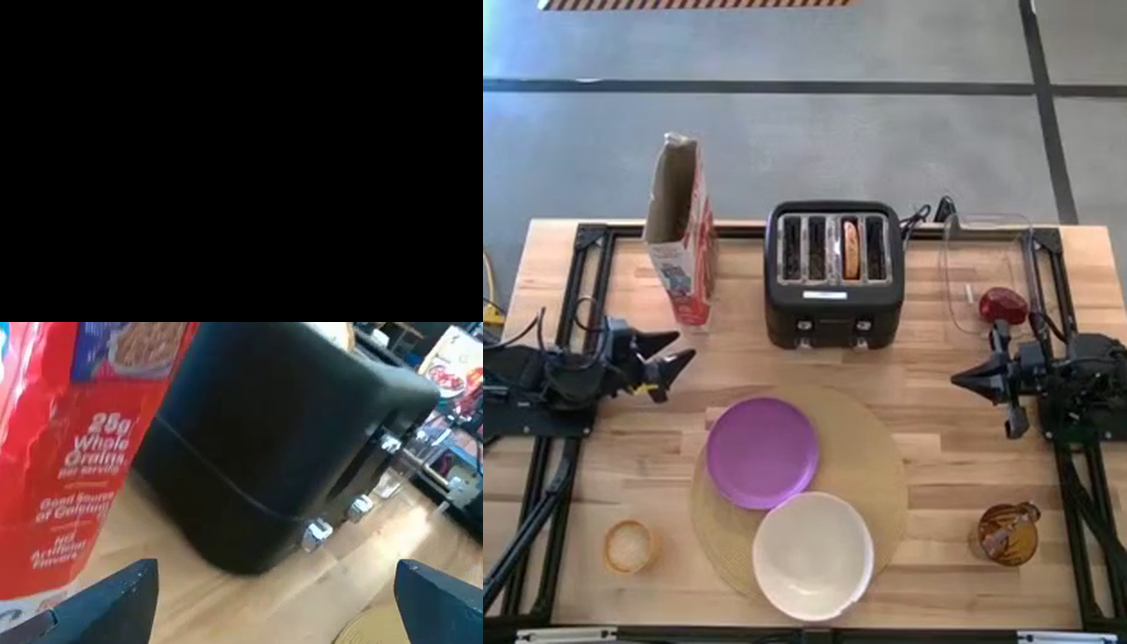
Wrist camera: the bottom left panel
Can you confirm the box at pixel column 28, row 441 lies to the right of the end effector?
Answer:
No
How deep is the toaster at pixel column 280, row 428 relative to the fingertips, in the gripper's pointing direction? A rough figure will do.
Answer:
Approximately 16 cm
